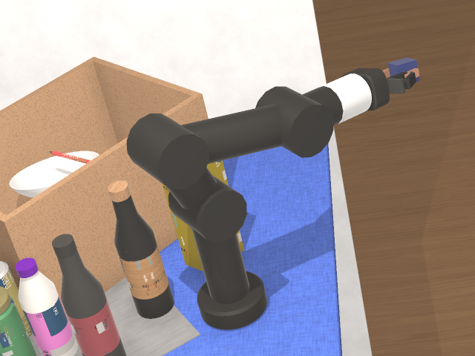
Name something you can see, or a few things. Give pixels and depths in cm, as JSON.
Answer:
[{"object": "pen", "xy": [70, 156], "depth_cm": 170.9}]

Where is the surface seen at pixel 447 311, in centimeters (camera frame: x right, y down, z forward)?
(55.1, 34.9, 265.2)

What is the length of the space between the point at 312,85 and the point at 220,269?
61.7 centimetres

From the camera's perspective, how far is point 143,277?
4.975 ft

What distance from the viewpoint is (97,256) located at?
1606 mm

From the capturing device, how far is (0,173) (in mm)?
1780

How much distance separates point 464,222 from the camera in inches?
115.70

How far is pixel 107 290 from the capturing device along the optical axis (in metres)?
1.64

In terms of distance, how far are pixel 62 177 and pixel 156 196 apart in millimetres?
213

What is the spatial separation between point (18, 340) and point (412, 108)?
2.28m

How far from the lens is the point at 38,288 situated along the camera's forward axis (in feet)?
4.76

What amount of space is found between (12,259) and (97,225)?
0.472ft

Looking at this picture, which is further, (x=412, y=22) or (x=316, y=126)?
(x=412, y=22)

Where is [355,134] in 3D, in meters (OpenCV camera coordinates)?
(0.403, -0.148, 3.444)

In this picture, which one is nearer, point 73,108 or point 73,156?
point 73,156

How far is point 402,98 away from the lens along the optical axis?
11.744ft

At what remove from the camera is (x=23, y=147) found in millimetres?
1798

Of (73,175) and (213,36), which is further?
(213,36)
